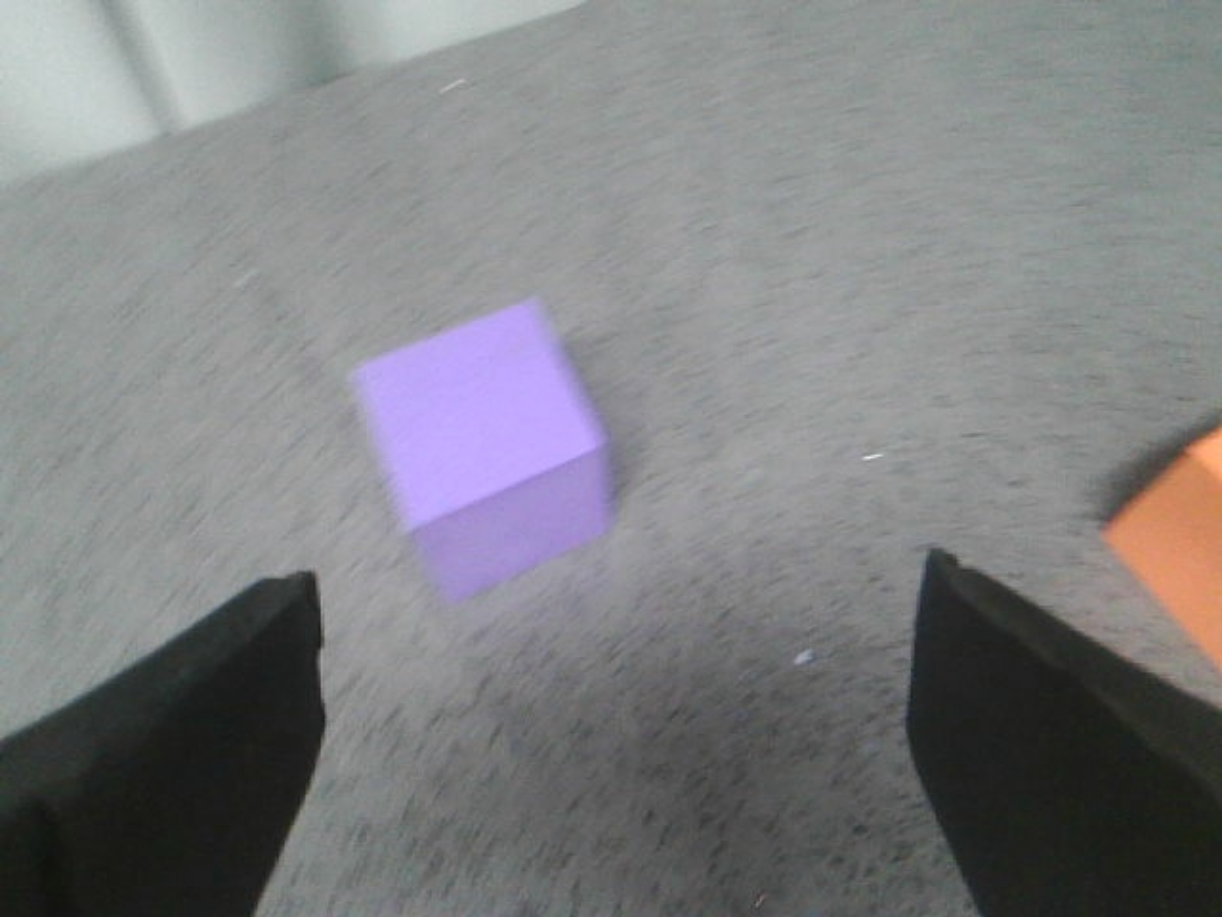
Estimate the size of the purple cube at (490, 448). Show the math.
True size ~ 8.3 cm
Endpoints: (441, 334), (539, 562)
Size in the image = sqrt((539 - 441)**2 + (562 - 334)**2) = 248 px
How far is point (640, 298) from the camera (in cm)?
38.2
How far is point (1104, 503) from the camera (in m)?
0.32
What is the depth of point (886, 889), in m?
0.27
